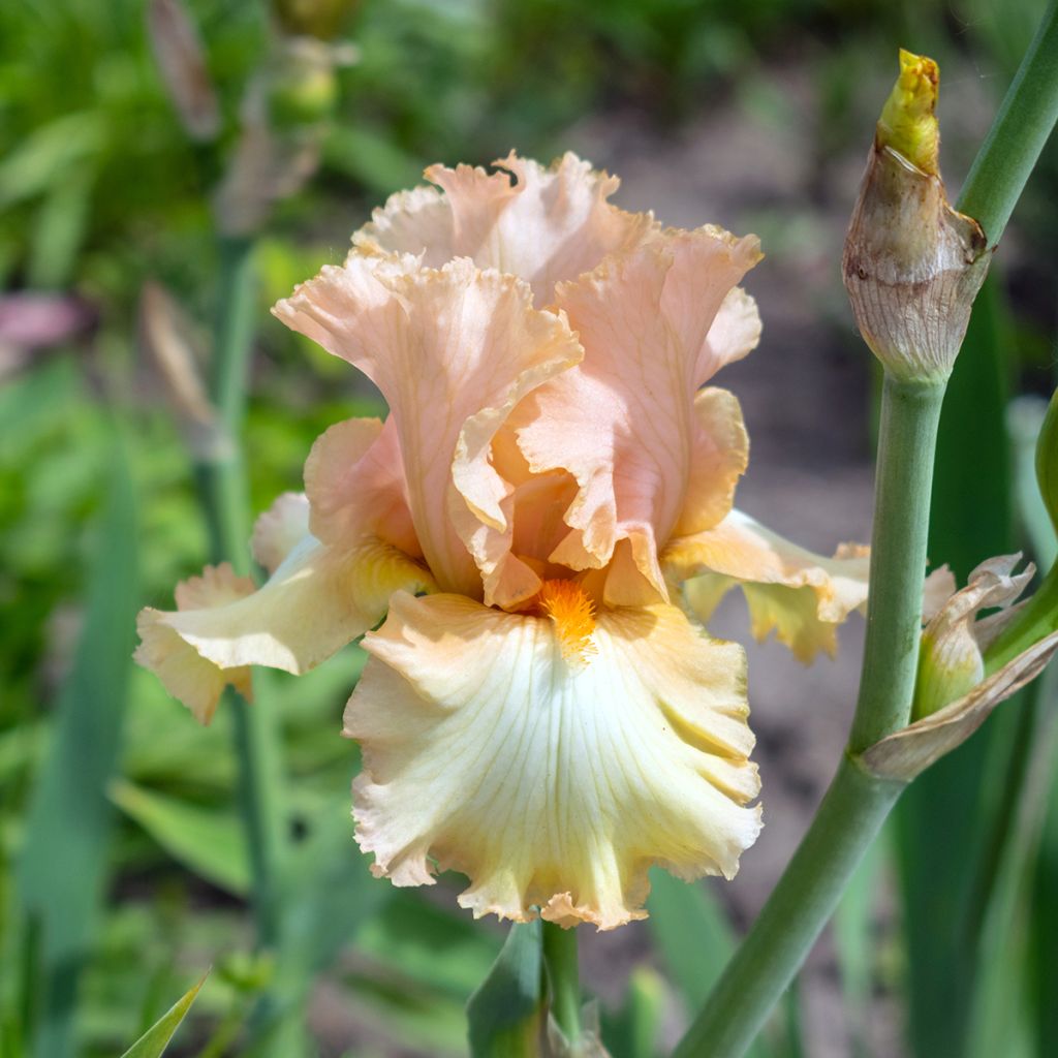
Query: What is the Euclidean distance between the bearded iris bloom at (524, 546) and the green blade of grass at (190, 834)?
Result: About 30.6 cm, straight-line.
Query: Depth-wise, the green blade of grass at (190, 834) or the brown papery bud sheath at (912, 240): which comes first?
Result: The nearer one is the brown papery bud sheath.
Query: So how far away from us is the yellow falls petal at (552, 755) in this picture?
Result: I'd say 30.8 cm.
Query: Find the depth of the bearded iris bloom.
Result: The bearded iris bloom sits about 34.0 cm away.
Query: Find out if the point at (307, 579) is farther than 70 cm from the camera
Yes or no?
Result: No
